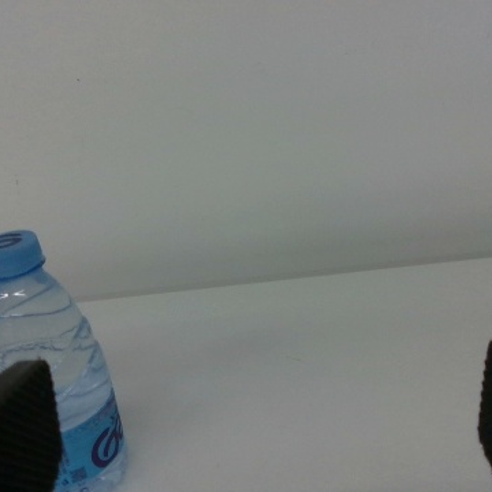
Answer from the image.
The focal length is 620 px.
> Sorting detections by x ascending, would the bottle at (33, 321) come after or before an object sitting exactly at the image centre?
Before
> Would it be wrong to say the blue cap at (8, 254) is in the right half of the picture?
Yes
> Which side, left or right, should the arm veer to avoid clipping the bottle at (33, 321)?
Right
> If the two vertical halves of the frame changed places, would the blue cap at (8, 254) be found to the right of the centre line?
Yes
